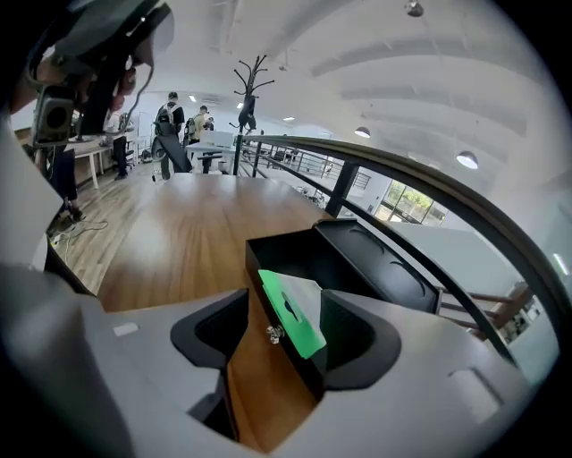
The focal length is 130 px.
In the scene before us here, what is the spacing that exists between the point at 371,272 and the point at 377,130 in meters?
6.212

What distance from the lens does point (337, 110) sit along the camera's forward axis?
144.36 inches

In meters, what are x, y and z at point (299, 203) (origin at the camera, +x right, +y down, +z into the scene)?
(0.057, -0.097, 0.547)

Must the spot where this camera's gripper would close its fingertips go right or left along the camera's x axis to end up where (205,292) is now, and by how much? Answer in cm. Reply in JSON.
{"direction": "left", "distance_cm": 10.6}

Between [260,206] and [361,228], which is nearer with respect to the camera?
[361,228]

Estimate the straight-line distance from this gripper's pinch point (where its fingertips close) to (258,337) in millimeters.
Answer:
88

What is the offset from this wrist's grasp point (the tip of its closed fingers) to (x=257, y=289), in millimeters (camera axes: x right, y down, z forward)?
(-33, 35, 73)

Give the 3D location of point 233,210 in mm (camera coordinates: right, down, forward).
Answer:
(-149, -47, 369)

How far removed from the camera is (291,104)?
140.46 inches

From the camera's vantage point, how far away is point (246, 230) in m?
0.308

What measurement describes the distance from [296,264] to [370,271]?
5.13 inches

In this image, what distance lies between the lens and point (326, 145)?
0.569m

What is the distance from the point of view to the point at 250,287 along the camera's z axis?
7.51 inches

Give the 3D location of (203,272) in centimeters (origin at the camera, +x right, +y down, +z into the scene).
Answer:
(-13.0, 7.1, 18.8)

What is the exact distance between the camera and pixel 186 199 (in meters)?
0.356

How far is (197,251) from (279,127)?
19.111ft

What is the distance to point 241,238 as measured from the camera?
281mm

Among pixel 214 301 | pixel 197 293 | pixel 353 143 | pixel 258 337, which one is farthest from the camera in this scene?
pixel 353 143

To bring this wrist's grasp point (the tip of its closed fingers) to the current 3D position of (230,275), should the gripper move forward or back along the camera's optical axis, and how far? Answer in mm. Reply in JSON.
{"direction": "forward", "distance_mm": 93}

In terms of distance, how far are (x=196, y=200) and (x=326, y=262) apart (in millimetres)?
393

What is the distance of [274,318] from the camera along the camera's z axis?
13.9 cm

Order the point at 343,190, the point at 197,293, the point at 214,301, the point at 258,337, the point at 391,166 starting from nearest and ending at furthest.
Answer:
the point at 214,301, the point at 258,337, the point at 197,293, the point at 391,166, the point at 343,190

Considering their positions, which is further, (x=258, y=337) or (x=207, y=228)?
(x=207, y=228)

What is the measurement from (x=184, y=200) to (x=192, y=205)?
42 mm

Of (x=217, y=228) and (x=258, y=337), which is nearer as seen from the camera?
(x=258, y=337)

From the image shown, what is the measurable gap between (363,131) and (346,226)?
15.962ft

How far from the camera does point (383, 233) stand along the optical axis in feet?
1.393
